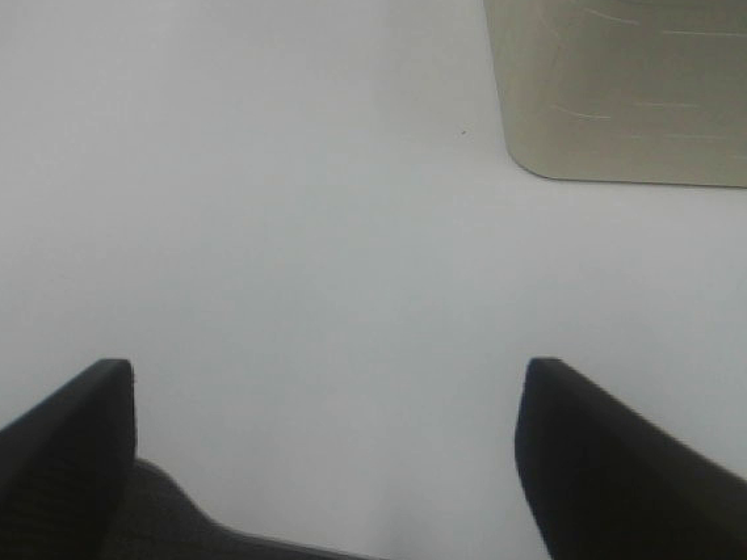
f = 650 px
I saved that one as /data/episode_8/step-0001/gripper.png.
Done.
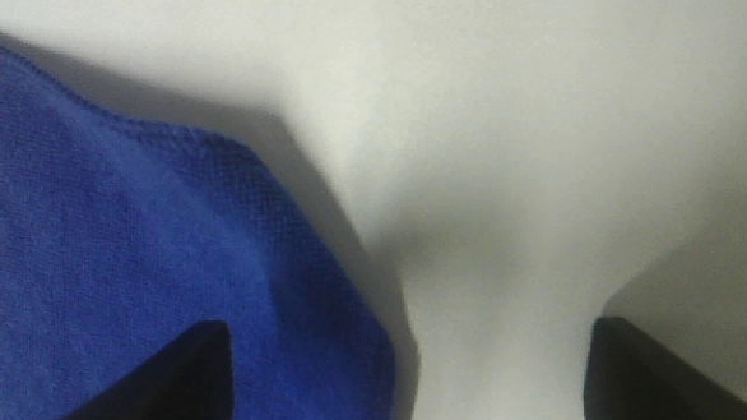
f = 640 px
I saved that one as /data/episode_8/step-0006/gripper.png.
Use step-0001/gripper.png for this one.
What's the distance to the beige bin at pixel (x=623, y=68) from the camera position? Roughly 34.2 cm from the viewpoint.
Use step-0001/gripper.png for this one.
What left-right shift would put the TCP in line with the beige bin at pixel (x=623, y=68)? About 15.8 cm right.
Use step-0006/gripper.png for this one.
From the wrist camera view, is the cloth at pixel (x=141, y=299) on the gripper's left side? yes
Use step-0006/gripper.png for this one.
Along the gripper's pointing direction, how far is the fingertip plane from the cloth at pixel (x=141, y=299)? 4.2 cm.
